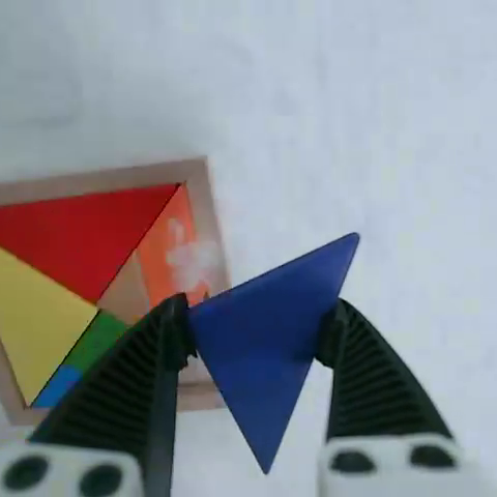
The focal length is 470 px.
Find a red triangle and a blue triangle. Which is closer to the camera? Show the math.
Red triangle: pixel (79, 238), depth ≈ 20.8 cm
Blue triangle: pixel (256, 330), depth ≈ 12.5 cm
Depths: 12.5 < 20.8
Closer: blue triangle
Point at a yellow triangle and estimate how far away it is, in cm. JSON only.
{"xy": [39, 318], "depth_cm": 22.3}
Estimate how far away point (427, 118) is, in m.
0.186
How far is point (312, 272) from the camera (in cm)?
12.3
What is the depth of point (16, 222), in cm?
20.6
